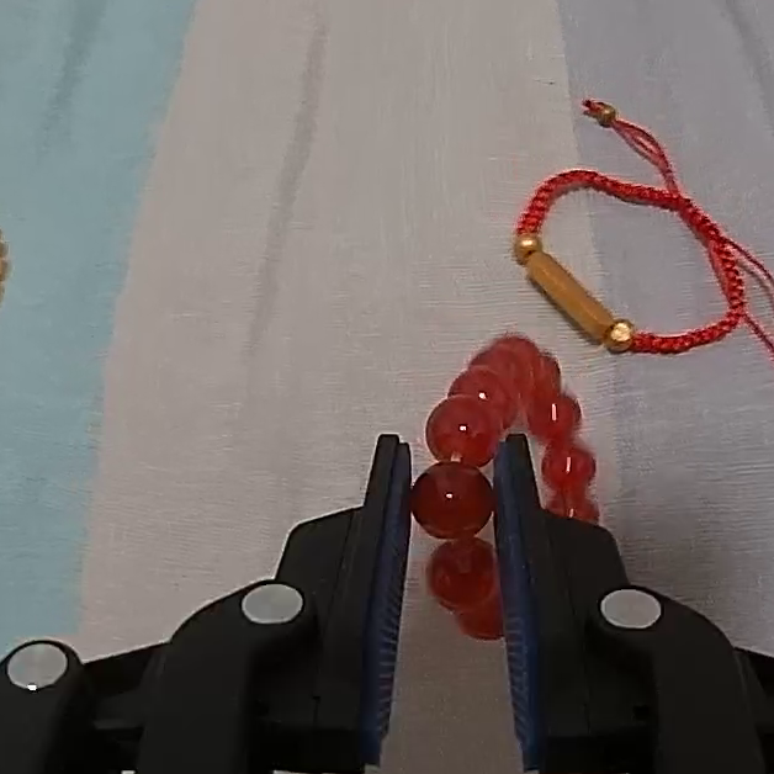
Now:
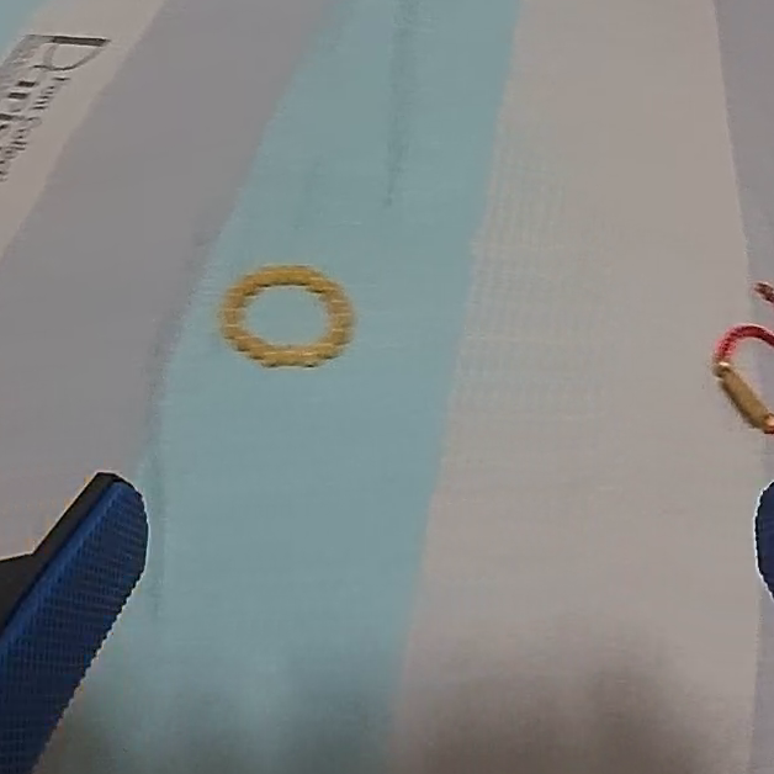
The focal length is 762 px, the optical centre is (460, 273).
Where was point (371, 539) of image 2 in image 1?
[27, 589]
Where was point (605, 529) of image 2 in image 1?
hidden
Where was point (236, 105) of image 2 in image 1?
out of view
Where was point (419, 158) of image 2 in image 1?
[104, 30]
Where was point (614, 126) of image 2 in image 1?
out of view
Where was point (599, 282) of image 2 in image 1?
[329, 145]
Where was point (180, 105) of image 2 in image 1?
out of view
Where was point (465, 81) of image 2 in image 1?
out of view
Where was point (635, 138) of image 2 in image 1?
out of view
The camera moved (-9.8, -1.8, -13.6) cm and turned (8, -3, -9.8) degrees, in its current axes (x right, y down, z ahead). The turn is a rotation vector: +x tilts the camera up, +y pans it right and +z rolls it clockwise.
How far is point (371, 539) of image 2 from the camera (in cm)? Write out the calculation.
In image 1: (27, 589)
Lens distortion: too large to triangulate
Depth by eye ~ 31.7 cm
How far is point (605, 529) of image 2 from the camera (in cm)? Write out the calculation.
In image 1: hidden, so can't triangulate
Depth by eye ~ 31.4 cm
